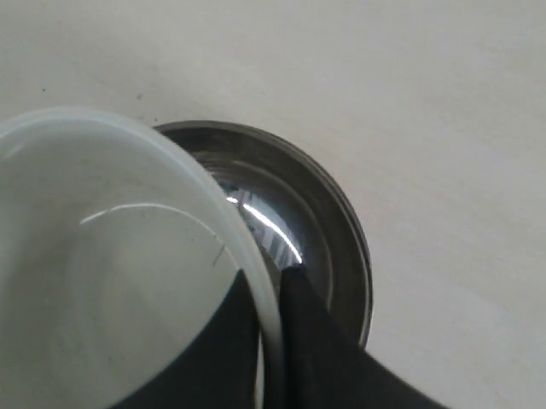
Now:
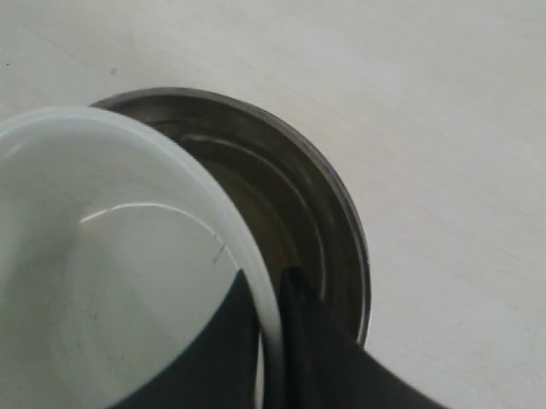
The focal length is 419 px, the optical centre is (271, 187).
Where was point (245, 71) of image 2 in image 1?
[258, 96]
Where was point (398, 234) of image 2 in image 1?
[398, 242]
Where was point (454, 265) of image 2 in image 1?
[448, 270]
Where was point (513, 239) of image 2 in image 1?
[500, 247]
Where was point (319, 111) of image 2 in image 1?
[325, 132]
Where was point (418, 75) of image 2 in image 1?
[414, 100]
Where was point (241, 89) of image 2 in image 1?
[255, 113]
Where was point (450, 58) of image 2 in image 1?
[442, 85]
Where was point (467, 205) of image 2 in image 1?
[459, 216]
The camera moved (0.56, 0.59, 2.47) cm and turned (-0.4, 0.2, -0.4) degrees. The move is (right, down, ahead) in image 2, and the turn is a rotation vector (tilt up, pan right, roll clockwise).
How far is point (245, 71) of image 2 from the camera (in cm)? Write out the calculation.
Same point in image 1: (258, 96)
Lens distortion: small
Without the rotation = (258, 96) rotated by (0.4, -0.2, 0.4) degrees = (257, 93)
Shift in y = 93 - 71 = 22 px
Pixels from centre = 93 - 187 = -94 px
Depth = (focal length * move down - pixels from centre * move ahead) / shift = (419 * 0.59 - (-94) * 2.47) / 22 = (247.21 - (-232.18)) / 22 = 479.39 / 22 = 21.8 cm
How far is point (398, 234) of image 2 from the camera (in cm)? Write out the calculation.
Same point in image 1: (398, 242)
Lens distortion: small
Without the rotation = (398, 242) rotated by (0.4, -0.2, 0.4) degrees = (396, 240)
Shift in y = 240 - 234 = 6 px, too small to triangulate
Depth by eye ~ 21.2 cm
